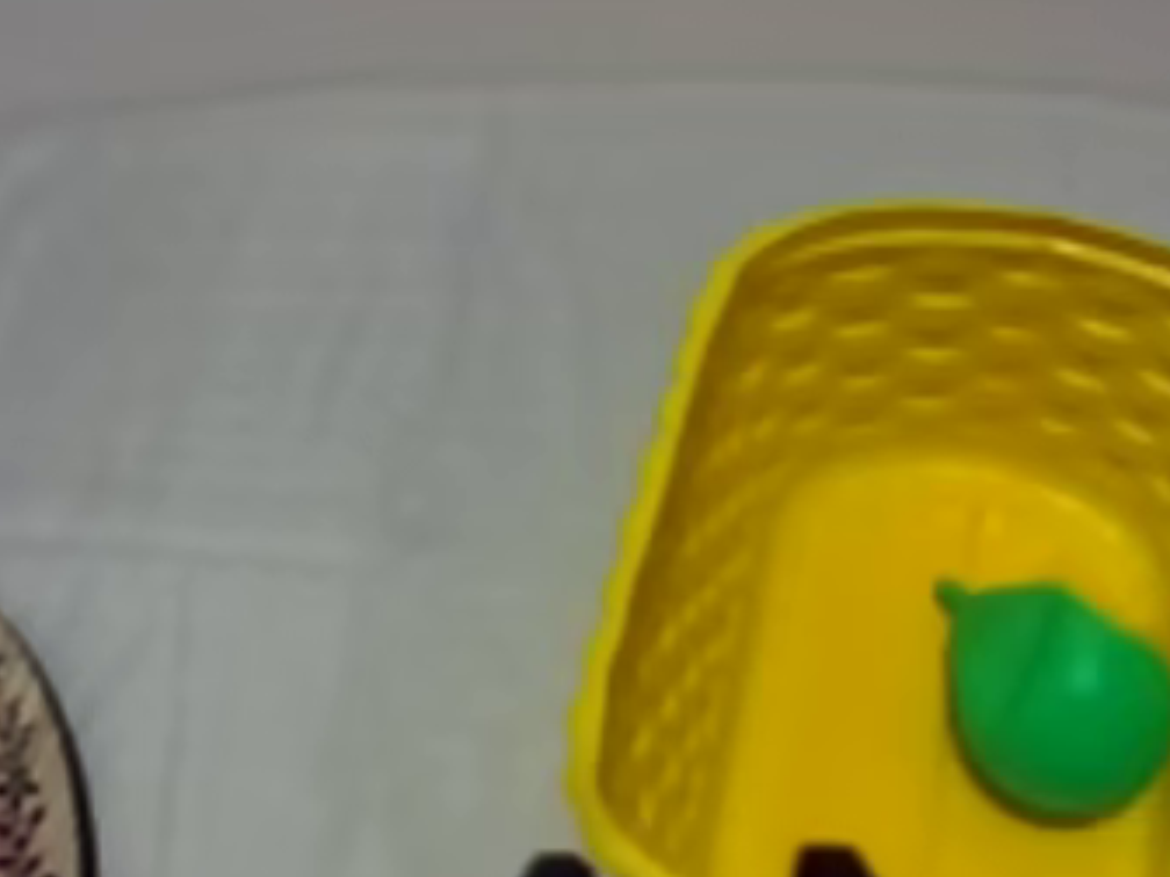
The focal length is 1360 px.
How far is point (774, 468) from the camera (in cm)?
41.4
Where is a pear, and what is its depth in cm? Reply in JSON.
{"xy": [1060, 701], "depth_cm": 33.3}
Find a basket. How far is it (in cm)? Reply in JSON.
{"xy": [652, 589], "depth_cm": 31.7}
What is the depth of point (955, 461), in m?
0.432
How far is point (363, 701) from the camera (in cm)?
39.8
